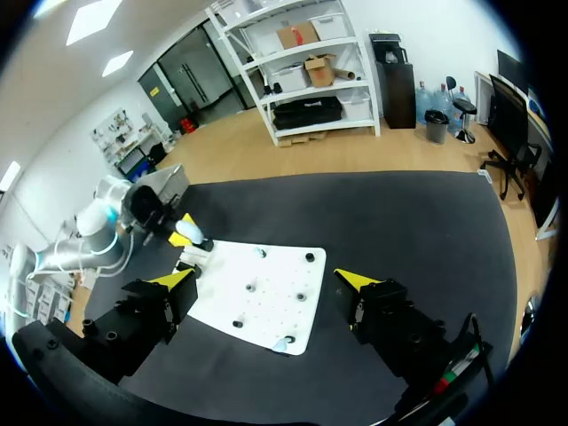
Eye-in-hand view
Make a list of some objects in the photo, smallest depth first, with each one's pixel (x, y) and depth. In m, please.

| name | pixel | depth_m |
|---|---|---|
| white perforated board | [263, 295] | 0.257 |
| black cabinet | [396, 80] | 1.159 |
| cardboard box | [321, 74] | 1.235 |
| white metal shelf | [338, 84] | 1.312 |
| white storage box | [292, 78] | 1.398 |
| white storage box | [356, 105] | 1.502 |
| white metal shelf | [343, 123] | 1.691 |
| black bag | [305, 112] | 1.785 |

